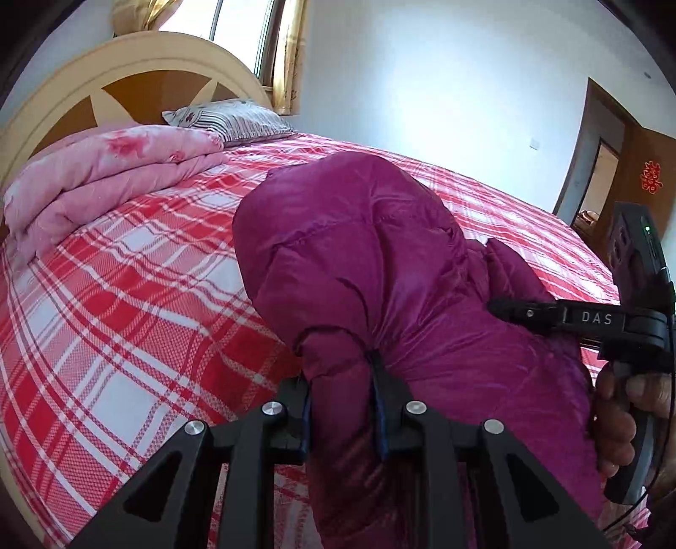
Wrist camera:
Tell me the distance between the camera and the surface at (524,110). 135 cm
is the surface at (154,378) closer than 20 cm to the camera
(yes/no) yes
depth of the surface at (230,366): 16 cm
